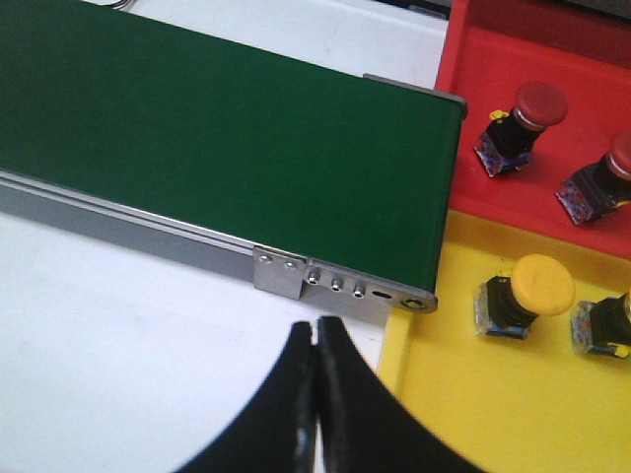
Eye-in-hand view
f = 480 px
Sorting the image centre and the yellow tray at (x=528, y=404) by x ascending, which comes first, the object or the centre?
=> The centre.
Sweeping right in the camera image, does the gripper travel away from or toward the yellow button at (x=542, y=283)?
=> Toward.
Because of the red button at (x=542, y=103), which side of the frame is the safe lane, right or left?
=> Left.
Which of left or right would make the claim 'the red button at (x=542, y=103) isn't on the gripper's ___' a lie, judging by the camera view?
=> Right.
Seen from the wrist camera, if the gripper carried a box over to the yellow button at (x=542, y=283), which way would the gripper move, right or left?
=> Right.
